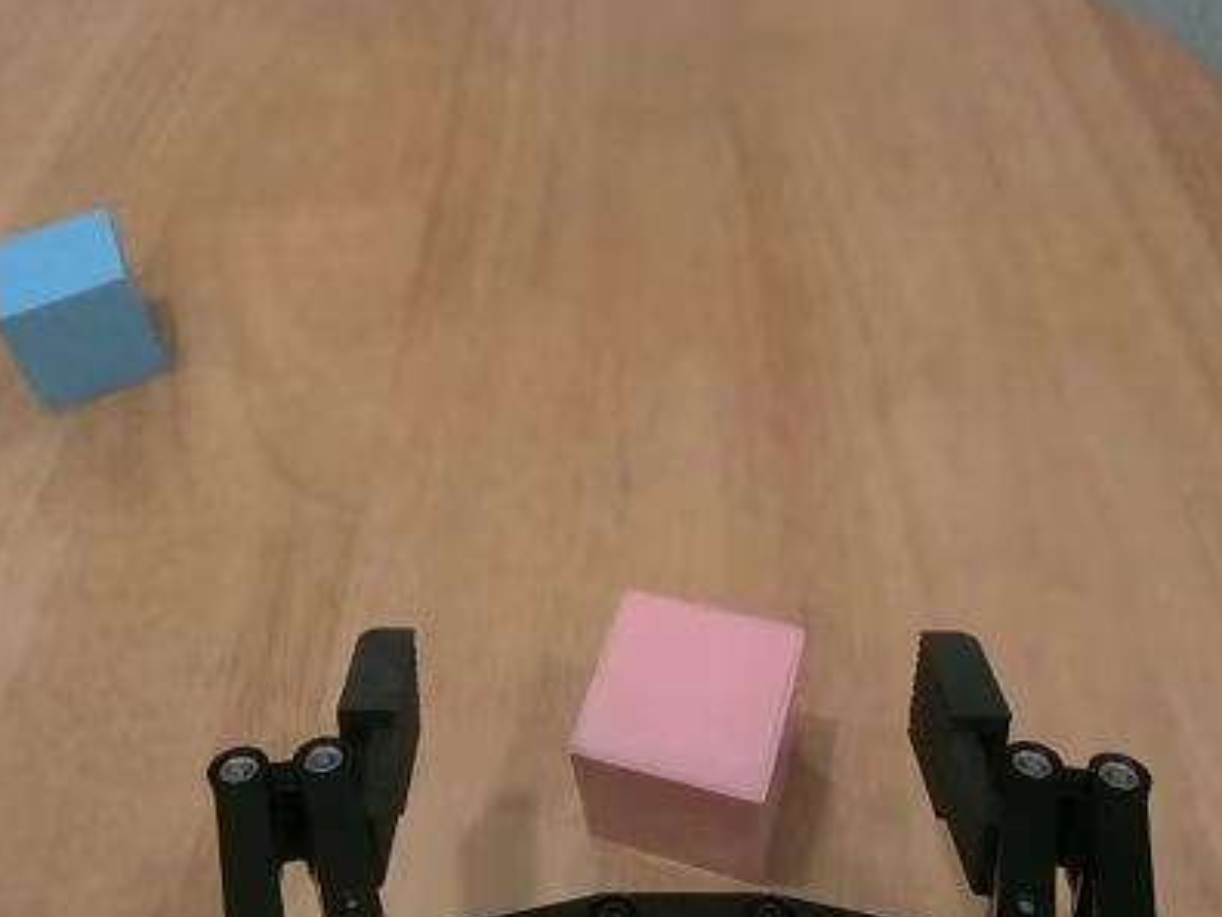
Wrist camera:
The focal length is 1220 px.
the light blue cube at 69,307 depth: 11 inches
